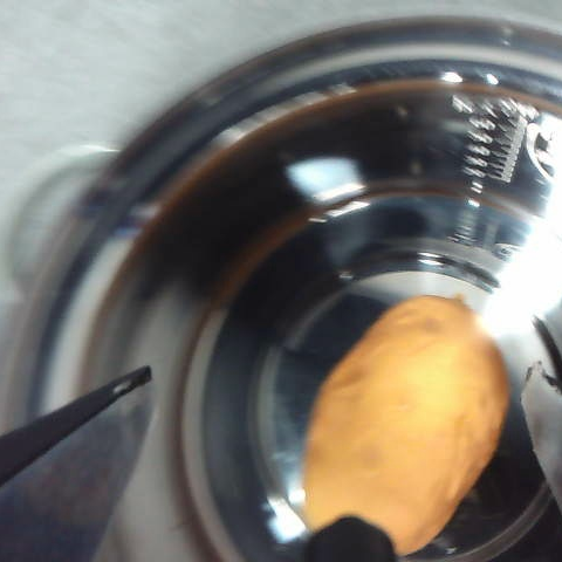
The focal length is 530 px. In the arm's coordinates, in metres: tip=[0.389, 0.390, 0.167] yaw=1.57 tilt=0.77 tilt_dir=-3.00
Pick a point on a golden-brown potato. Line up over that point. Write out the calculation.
Golden-brown potato: pixel (409, 415)
Where the gripper would land: (355, 403)
Offset right in the picture ≈ 0.017 m
Offset up in the picture ≈ -0.004 m
Picture right, in the arm's axes = (cos(yaw), sin(yaw)) = (cos(1.57), sin(1.57)) = (0.001, 1.000)
Picture up, in the arm's axes = (-sin(yaw), cos(yaw)) = (-1.000, 0.001)
Move = offset right × picture right + offset up × picture up = 0.017 × (0.001, 1.000) + (-0.004) × (-1.000, 0.001) = (0.004, 0.017) m
Target = tip + move = (0.389, 0.390) + (0.004, 0.017) = (0.393, 0.407) m
Distance to move = √(0.004² + 0.017²) = 0.017 m
Lined up to begin with (within 0.02 m)? 0.017 < 0.02, so yes
